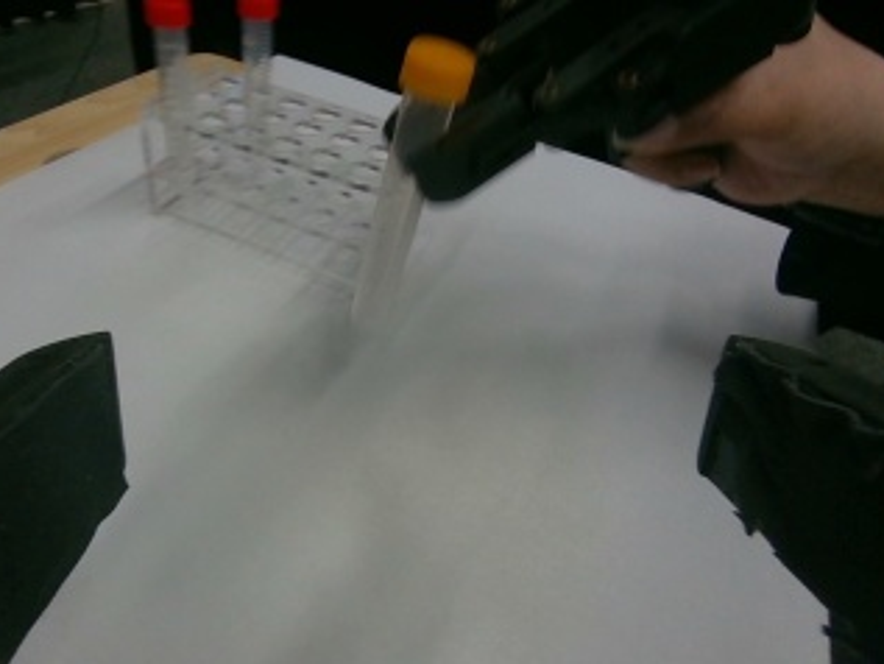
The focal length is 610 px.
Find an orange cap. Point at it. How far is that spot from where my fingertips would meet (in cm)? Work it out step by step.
Where the fingertips would meet: at (405, 376), depth ≈ 11.4 cm
Orange cap: at (439, 59), depth ≈ 17.7 cm
Ahead = object depth - fingertip depth = 17.7 - 11.4 = 6.3 cm
Right of the fingertips ≈ 1.5 cm
Down from the fingertips ≈ -8.8 cm
Straight-line distance = sqrt(ahead^2 + right^2 + down^2) = sqrt(6.3^2 + 1.5^2 + (-8.8)^2) = 10.9 cm
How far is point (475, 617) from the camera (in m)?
0.23
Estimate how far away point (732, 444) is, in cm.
8.1
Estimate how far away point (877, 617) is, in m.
0.06
